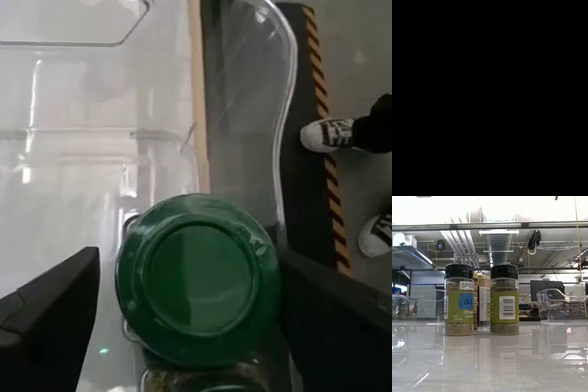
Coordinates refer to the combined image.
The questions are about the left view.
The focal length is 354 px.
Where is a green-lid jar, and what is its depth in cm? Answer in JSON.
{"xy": [198, 273], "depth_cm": 9.1}
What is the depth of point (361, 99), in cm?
121.9
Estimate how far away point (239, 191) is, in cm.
21.7
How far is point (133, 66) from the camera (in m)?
0.231
